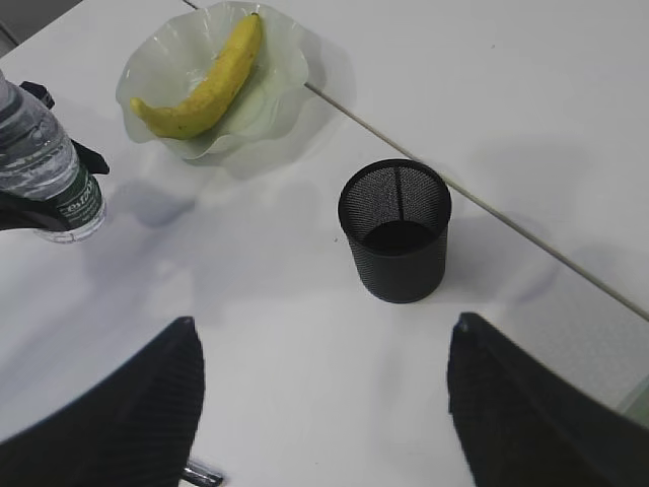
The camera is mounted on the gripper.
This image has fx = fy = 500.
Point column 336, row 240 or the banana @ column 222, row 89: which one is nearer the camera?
Point column 336, row 240.

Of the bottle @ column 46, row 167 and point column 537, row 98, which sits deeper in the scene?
Point column 537, row 98.

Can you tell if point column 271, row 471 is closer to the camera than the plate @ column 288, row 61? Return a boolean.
True

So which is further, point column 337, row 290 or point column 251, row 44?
Point column 251, row 44.

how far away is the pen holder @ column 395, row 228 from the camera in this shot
46.1 centimetres.

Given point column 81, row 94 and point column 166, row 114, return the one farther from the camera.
Point column 81, row 94.

